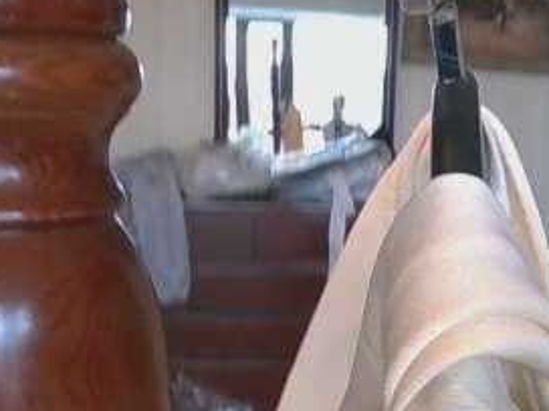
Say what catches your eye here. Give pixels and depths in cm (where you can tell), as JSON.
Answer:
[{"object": "red-brown coat stand", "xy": [15, 327], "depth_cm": 24.1}, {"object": "bunched shirt", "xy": [461, 307]}]

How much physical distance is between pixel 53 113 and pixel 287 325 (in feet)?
8.889

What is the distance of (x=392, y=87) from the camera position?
10.604 feet

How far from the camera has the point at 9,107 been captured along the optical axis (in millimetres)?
239

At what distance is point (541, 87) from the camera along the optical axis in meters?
3.267

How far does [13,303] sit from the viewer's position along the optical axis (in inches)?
9.51

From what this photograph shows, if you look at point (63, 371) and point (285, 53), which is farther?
point (285, 53)

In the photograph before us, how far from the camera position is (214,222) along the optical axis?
9.390 feet

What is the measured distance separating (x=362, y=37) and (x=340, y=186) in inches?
28.40

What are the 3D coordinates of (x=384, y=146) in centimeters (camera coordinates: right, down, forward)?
(42.0, -22.4, 302.1)

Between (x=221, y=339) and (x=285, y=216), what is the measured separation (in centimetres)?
50.7

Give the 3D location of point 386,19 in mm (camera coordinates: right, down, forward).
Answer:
(451, -738, 3201)

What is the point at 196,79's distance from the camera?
3247 mm

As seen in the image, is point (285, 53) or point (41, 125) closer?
point (41, 125)

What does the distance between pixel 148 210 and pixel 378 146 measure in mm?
857

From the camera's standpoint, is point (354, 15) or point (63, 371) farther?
point (354, 15)

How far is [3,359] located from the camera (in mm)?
240

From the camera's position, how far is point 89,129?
25.2 cm
